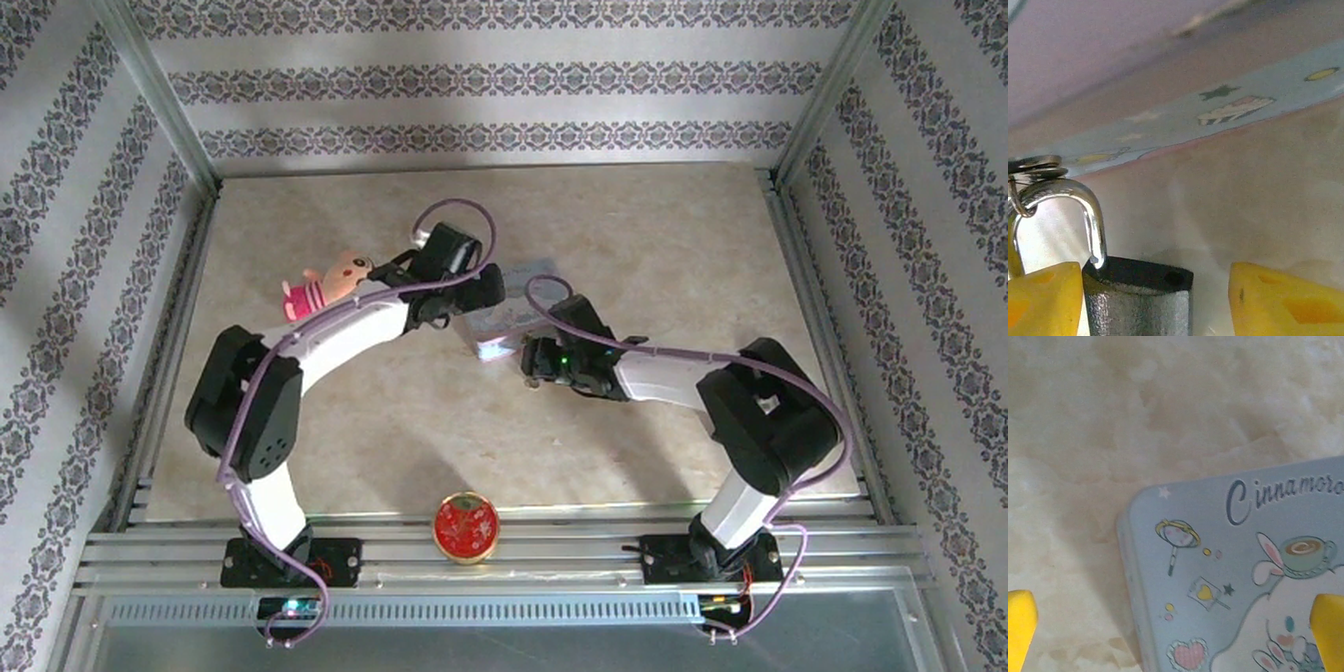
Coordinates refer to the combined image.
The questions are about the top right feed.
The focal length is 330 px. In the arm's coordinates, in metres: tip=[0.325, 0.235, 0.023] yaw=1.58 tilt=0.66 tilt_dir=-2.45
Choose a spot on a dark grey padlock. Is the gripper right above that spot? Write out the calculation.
Dark grey padlock: at (1136, 305)
Where the gripper would land: (1156, 278)
Gap right in the image ≈ -0.004 m
Gap up in the image ≈ -0.006 m
Image right, in the arm's axes = (cos(yaw), sin(yaw)) = (cos(1.58), sin(1.58)) = (-0.009, 1.000)
Image up, in the arm's axes = (-sin(yaw), cos(yaw)) = (-1.000, -0.009)
Move = gap right × image right + gap up × image up = -0.004 × (-0.009, 1.000) + (-0.006) × (-1.000, -0.009) = (0.006, -0.004) m
Goal = tip + move = (0.325, 0.235) + (0.006, -0.004) = (0.331, 0.231) m
Distance to move = √(0.006² + (-0.004)²) = 0.007 m
Lined up (within 0.02 m)? 0.007 < 0.02, so yes
